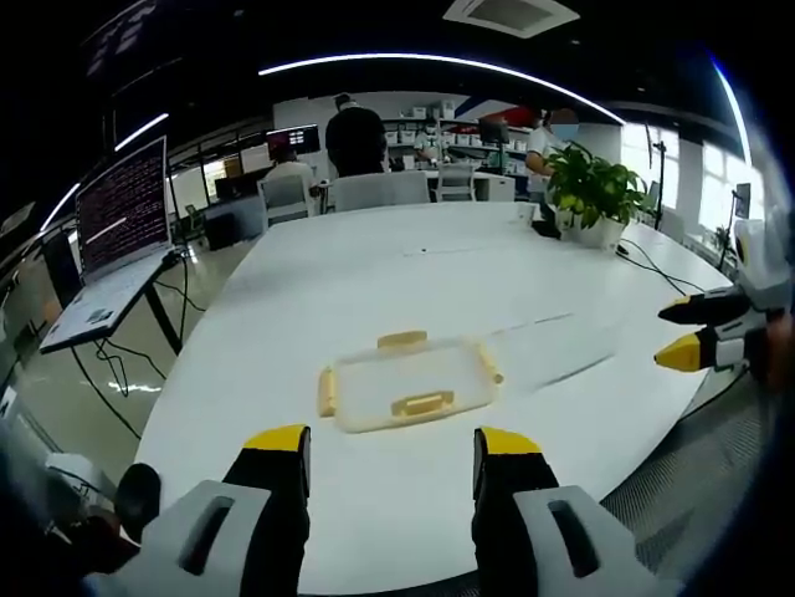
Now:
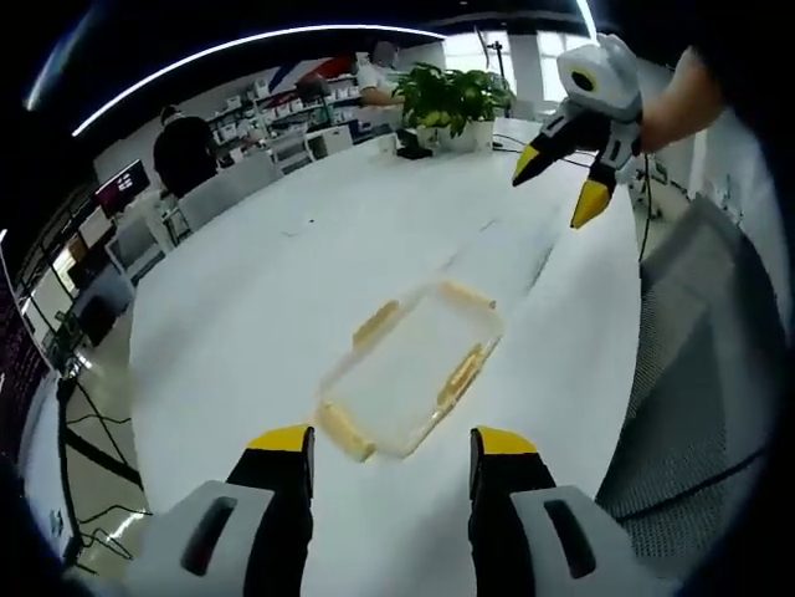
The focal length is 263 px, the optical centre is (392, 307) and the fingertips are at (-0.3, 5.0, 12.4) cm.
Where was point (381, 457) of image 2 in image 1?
[334, 422]
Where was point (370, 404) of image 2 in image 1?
[356, 387]
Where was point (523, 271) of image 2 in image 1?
[552, 369]
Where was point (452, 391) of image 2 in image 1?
[408, 411]
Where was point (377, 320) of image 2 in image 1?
[402, 338]
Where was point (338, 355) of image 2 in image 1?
[363, 347]
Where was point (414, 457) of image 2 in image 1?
[357, 437]
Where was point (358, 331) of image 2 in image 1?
[383, 337]
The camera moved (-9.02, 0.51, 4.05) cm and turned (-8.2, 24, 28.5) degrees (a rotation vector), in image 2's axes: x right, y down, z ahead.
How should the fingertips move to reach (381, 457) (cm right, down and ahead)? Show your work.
Match in image 1: (334, 422)
Lens distortion: large, but it has little effect on this depth
Corrected for the turn = (334, 422) rotated by (8.2, -24, -28.5) degrees = (276, 436)
Disparity in x = 276 - 381 = -105 px
Pixels from centre = 276 - 392 = -116 px
Depth = (focal length * move right - pixels from centre * move ahead) / disparity = (263 * (-9.02) - (-116) * 4.05) / (-105) = (-2372.26 - (-469.8)) / (-105) = -1902.46 / (-105) = 18.1 cm
Right of the camera: about -0.9 cm
Down from the camera: about 11.6 cm
Offset = (right, down, depth) - fingertips = (-0.9, 11.6, 18.1) - (-0.3, 5.0, 12.4) = (-0.6, 6.6, 5.7) cm
Between the fingers? no
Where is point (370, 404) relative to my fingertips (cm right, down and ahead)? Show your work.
Match in image 1: (356, 387)
Lens distortion: small
Corrected for the turn = (356, 387) rotated by (8.2, -24, -28.5) degrees = (279, 392)
Disparity in x = 279 - 370 = -91 px
Pixels from centre = 279 - 392 = -113 px
Depth = (focal length * move right - pixels from centre * move ahead) / disparity = (263 * (-9.02) - (-113) * 4.05) / (-91) = (-2372.26 - (-457.65)) / (-91) = -1914.61 / (-91) = 21.0 cm
Right of the camera: about -1.9 cm
Down from the camera: about 8.1 cm
Offset = (right, down, depth) - fingertips = (-1.9, 8.1, 21.0) - (-0.3, 5.0, 12.4) = (-1.6, 3.1, 8.6) cm
Between the fingers? no
